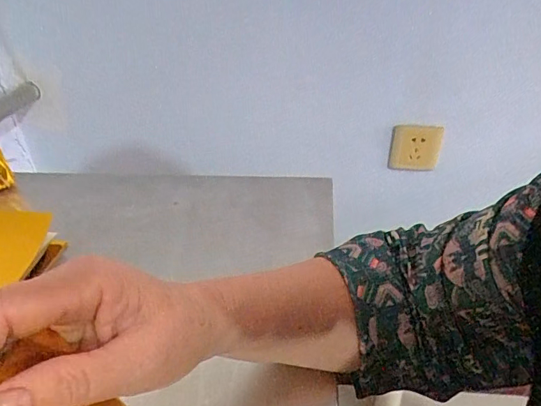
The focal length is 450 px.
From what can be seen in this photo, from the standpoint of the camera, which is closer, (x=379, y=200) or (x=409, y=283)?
(x=409, y=283)

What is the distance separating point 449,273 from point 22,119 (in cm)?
80.2

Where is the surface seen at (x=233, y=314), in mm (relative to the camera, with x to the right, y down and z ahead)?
(-21, 64, 260)

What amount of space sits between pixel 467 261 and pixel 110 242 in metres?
0.36

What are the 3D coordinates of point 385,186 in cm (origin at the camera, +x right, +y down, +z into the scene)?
(22.3, -3.2, 88.2)

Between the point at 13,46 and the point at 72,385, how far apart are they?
2.603 ft

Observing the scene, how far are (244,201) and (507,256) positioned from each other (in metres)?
0.32

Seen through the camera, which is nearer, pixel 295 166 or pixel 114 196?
pixel 114 196

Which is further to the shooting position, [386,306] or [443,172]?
[443,172]

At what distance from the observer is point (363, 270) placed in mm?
335

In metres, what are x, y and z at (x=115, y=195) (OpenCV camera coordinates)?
(-0.189, -0.009, 0.554)

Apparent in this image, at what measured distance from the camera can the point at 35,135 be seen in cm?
87.8

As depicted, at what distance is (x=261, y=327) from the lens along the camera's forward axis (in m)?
0.28

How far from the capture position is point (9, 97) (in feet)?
2.60

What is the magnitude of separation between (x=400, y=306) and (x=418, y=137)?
1.737 feet

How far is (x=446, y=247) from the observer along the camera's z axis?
325 millimetres

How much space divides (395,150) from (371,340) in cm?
55.8

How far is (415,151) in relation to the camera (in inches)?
32.09

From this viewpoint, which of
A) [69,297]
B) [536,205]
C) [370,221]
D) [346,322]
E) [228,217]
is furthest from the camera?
[370,221]

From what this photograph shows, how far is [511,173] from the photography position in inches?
33.61

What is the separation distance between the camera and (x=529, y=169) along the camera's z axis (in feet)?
2.78

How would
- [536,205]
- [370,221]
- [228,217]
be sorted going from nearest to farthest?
[536,205]
[228,217]
[370,221]

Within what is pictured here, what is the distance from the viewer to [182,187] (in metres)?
0.56
